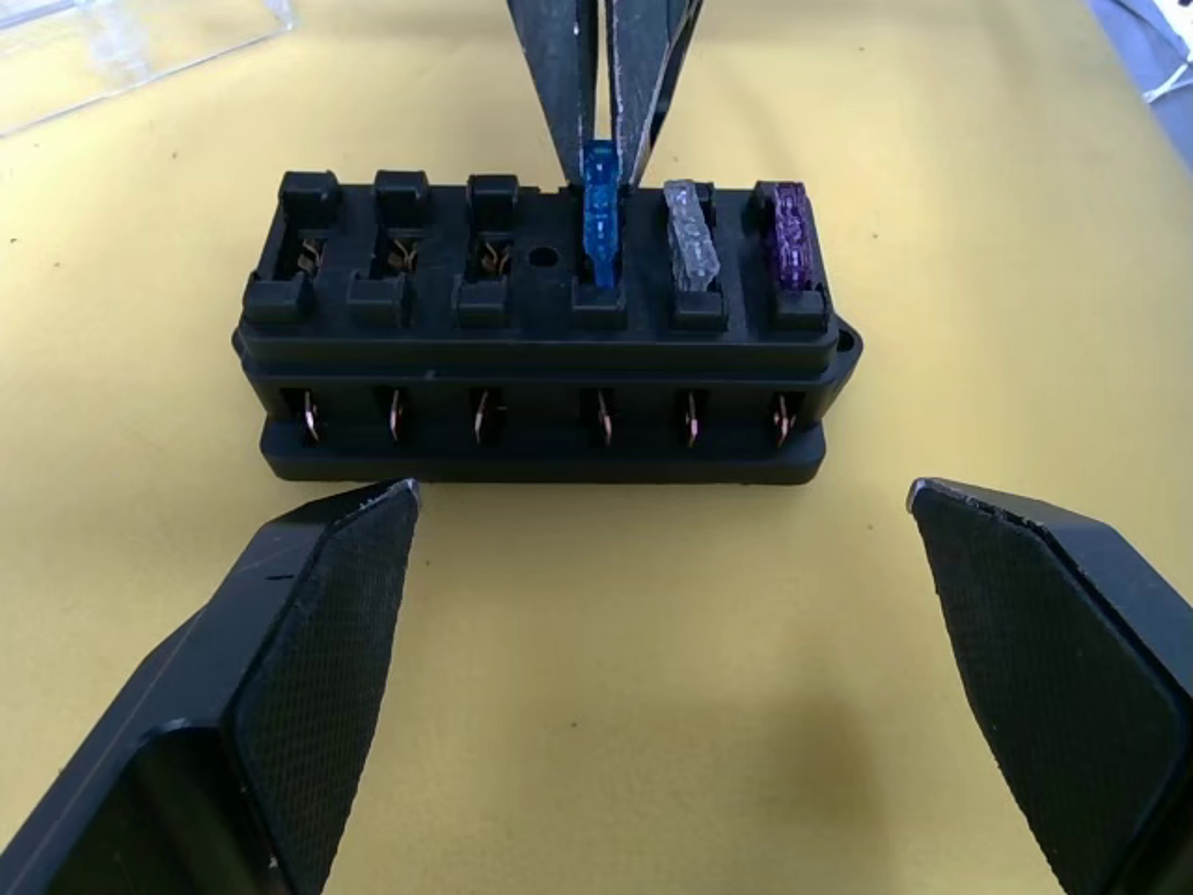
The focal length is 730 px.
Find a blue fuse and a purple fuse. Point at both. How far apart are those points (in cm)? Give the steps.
Blue fuse: at (603, 172), depth ≈ 10.4 cm
Purple fuse: at (789, 243), depth ≈ 10.9 cm
Gap in the image plane ≈ 2.9 cm
Depth gap = 10.9 − 10.4 = 0.5 cm
Straight-line distance = √(gap in the image plane² + depth gap²) = √(2.9² + 0.5²) = 2.9 cm
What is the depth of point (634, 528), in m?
0.12
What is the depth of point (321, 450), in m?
0.12
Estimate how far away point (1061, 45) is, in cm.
19.9
